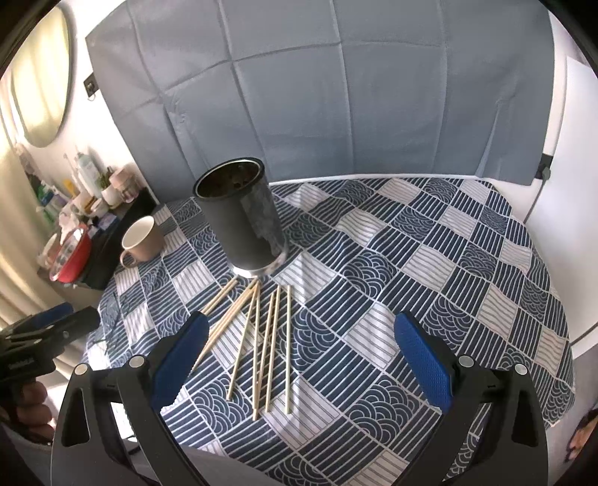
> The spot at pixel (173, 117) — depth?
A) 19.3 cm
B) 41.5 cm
B) 41.5 cm
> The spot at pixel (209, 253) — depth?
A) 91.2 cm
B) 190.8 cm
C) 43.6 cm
C) 43.6 cm
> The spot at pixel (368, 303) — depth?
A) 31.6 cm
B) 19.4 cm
A) 31.6 cm
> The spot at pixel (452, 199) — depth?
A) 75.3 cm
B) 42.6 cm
B) 42.6 cm
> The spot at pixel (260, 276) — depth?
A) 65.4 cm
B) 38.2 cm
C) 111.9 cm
B) 38.2 cm
